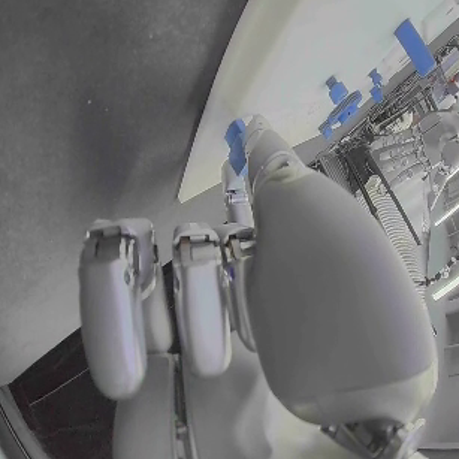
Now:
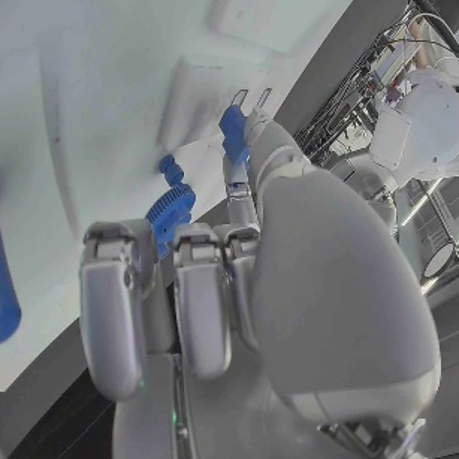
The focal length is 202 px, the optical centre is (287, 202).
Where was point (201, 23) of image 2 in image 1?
[422, 19]
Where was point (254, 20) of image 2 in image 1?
[432, 24]
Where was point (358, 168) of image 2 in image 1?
[442, 119]
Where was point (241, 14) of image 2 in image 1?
[432, 21]
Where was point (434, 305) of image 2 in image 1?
[451, 311]
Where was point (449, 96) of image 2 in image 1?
out of view
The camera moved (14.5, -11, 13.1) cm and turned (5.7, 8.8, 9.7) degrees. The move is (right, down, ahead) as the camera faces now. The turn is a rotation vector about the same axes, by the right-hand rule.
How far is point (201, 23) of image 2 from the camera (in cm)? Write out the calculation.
In image 1: (422, 19)
Lens distortion: too large to triangulate
Depth ~ 7.8 cm
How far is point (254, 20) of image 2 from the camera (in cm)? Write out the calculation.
In image 1: (432, 24)
Lens distortion: too large to triangulate
Depth ~ 9.6 cm
